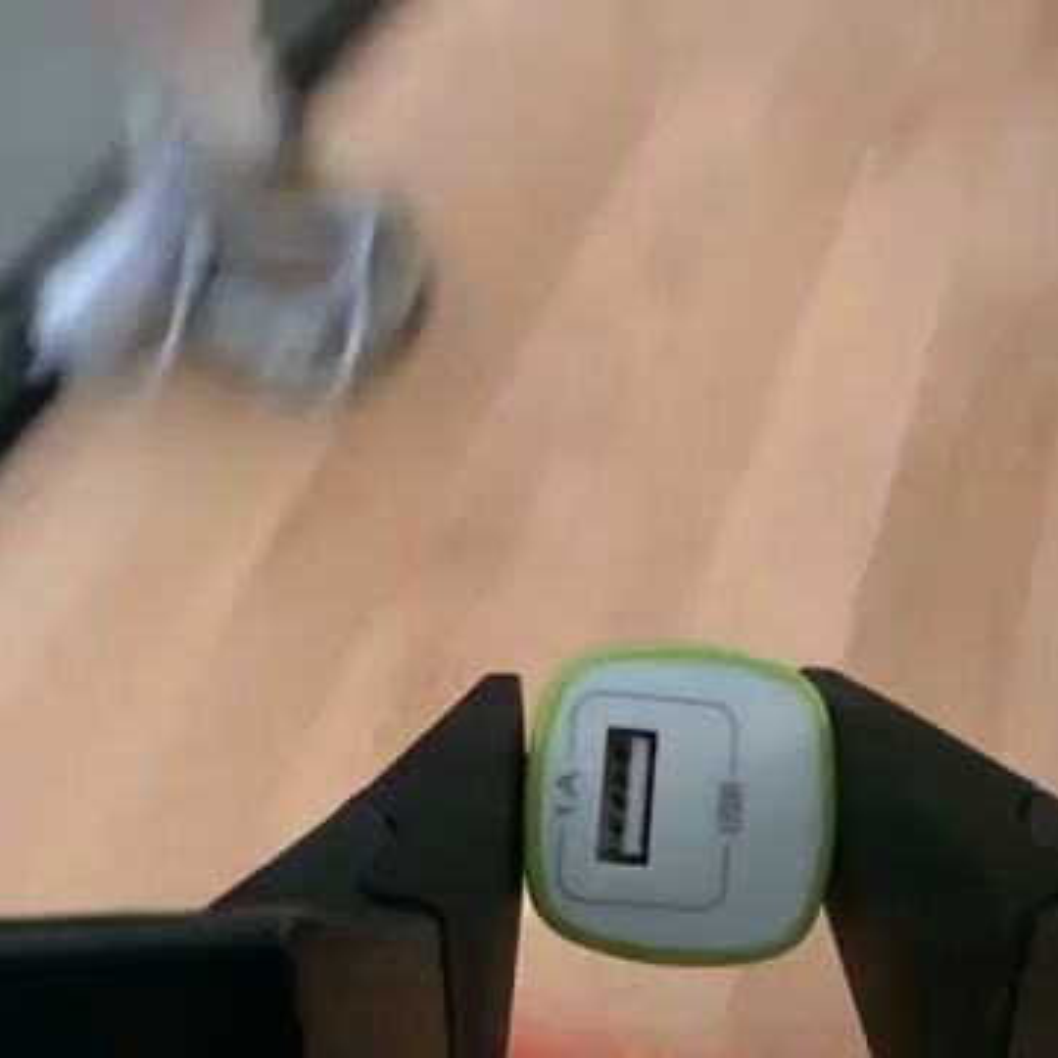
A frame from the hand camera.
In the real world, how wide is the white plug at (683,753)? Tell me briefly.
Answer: About 2.8 centimeters across.
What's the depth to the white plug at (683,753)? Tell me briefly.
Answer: About 8.8 centimeters.
